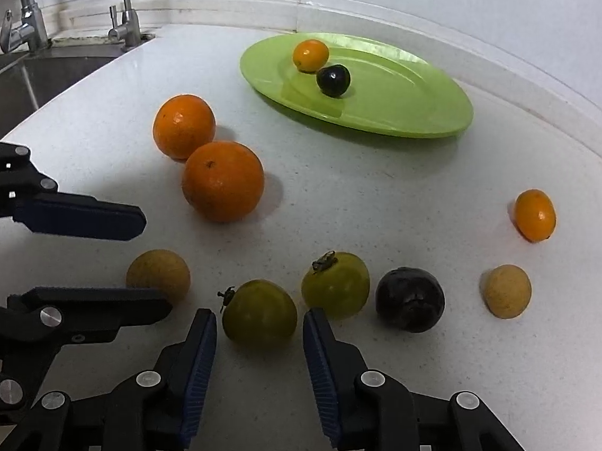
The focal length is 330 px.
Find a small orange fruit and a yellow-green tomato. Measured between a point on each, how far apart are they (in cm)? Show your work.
Small orange fruit: pixel (223, 174), depth ≈ 14.6 cm
Yellow-green tomato: pixel (335, 285), depth ≈ 12.0 cm
Gap in the image plane ≈ 6.4 cm
Depth gap = 14.6 − 12.0 = 2.6 cm
Total distance = √(gap in the image plane² + depth gap²) = √(6.4² + 2.6²) = 6.9 cm
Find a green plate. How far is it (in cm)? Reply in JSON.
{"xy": [397, 93], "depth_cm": 26.4}
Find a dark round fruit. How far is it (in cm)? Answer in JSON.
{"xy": [409, 296], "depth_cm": 11.7}
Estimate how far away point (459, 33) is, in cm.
29.4
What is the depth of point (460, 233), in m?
0.167
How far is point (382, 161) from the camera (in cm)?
20.6
